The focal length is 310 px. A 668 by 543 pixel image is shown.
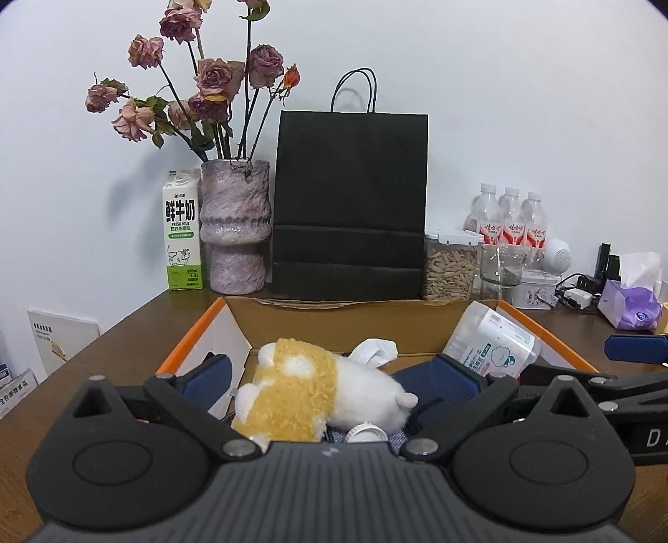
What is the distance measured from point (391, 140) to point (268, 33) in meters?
0.387

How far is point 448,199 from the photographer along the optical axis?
598mm

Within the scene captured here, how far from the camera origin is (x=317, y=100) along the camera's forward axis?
0.553 metres

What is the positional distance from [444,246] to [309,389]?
1.337 ft

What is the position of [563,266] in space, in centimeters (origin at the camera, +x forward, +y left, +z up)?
(55.6, -51.8, 3.0)

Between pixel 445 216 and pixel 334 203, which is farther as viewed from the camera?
pixel 445 216

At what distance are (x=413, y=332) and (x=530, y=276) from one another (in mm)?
327

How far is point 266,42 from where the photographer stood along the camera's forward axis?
1.693 ft

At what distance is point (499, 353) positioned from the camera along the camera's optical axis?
248mm

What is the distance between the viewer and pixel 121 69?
20.60 inches

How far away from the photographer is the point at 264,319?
338mm

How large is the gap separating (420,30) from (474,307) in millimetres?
609

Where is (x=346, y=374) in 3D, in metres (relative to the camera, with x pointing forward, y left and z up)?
(0.213, -0.010, -0.067)

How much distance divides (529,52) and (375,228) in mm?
612

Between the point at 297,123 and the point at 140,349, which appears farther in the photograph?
the point at 297,123

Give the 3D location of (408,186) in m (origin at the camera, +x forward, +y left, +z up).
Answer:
(0.485, -0.127, 0.153)

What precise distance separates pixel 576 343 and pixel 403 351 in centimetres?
29.8

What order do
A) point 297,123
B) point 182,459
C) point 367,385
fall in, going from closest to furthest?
1. point 182,459
2. point 367,385
3. point 297,123

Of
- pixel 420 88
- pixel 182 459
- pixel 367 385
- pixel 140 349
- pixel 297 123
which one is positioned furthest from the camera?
pixel 420 88

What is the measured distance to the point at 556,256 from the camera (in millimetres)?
552

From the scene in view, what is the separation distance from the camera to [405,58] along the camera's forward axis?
518 mm

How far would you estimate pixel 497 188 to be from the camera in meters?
0.584

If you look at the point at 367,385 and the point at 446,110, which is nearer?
the point at 367,385
